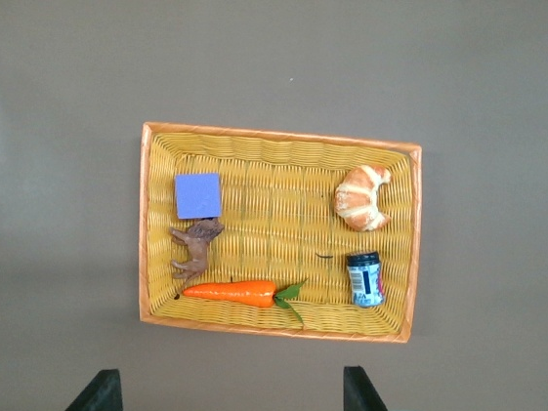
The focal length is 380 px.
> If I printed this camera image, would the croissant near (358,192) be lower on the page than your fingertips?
No
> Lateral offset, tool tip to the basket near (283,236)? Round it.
Right: 5 centimetres
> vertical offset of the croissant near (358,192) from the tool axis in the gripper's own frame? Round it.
Up: 8 centimetres
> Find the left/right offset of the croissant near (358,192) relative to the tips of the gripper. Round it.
Right: 16 centimetres
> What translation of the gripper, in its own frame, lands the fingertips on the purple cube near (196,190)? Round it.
Left: 7 centimetres; up: 8 centimetres; forward: 37 centimetres
